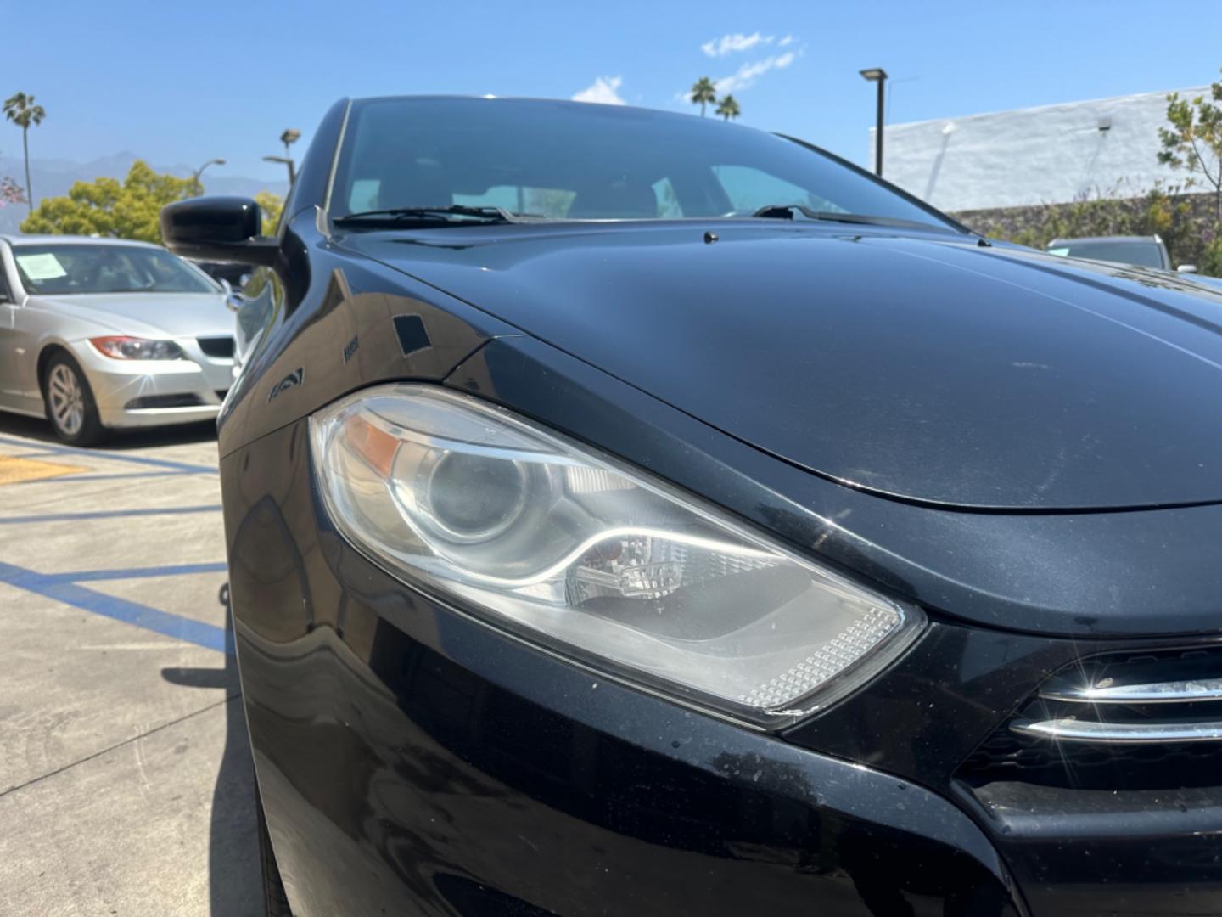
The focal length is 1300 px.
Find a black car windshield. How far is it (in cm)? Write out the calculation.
Pixel: (588, 166)
Edge pixels: (344, 147), (950, 225)
Size in the image = sqrt((950 - 344)**2 + (225 - 147)**2) = 611 px
Actual size ~ 104.9 cm
Depth = focal length * actual size / size in the image = 1300 * 104.9 / 611 = 223.2 cm
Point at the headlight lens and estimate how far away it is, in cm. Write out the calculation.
Pixel: (594, 556)
Edge pixels: (311, 430), (872, 674)
Size in the image = sqrt((872 - 311)**2 + (674 - 430)**2) = 612 px
Actual size ~ 63.2 cm
Depth = focal length * actual size / size in the image = 1300 * 63.2 / 612 = 134.2 cm
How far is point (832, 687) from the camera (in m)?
1.282
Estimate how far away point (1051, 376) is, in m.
1.449
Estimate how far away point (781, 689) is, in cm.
129.0
